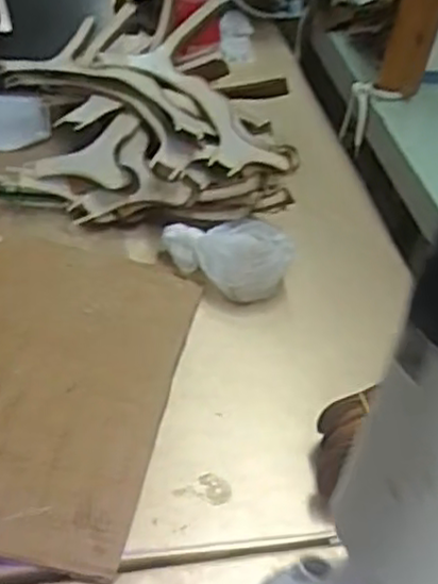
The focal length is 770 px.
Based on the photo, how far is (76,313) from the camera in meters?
0.58

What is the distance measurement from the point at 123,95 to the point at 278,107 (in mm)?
159

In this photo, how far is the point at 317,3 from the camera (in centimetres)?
95.0

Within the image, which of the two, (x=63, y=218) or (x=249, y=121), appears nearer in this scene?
(x=63, y=218)

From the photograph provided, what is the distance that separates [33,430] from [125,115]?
327mm

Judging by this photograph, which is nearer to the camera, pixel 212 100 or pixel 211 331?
pixel 211 331

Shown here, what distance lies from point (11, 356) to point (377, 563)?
0.46m

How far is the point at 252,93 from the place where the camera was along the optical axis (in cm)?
77.3

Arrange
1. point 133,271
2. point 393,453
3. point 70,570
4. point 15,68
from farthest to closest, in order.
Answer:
point 15,68
point 133,271
point 70,570
point 393,453

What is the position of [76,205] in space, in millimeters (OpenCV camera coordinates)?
(-121, -72, 666)

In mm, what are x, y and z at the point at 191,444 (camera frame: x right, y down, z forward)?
(-19, 104, 525)

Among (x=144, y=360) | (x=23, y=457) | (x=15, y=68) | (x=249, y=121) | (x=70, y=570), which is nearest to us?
(x=70, y=570)

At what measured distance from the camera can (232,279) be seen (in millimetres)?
620

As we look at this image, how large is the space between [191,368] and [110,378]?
0.06 meters

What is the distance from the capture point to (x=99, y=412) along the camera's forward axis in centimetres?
51.7

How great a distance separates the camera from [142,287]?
2.032 feet

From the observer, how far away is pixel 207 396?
550 mm

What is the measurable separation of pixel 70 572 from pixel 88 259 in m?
0.28

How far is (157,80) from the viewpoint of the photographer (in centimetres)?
75.8

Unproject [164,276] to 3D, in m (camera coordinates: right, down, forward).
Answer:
(-0.045, -0.013, 0.634)

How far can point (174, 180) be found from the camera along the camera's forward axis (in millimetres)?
669

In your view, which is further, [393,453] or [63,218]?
[63,218]

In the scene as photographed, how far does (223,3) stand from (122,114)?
6.72 inches
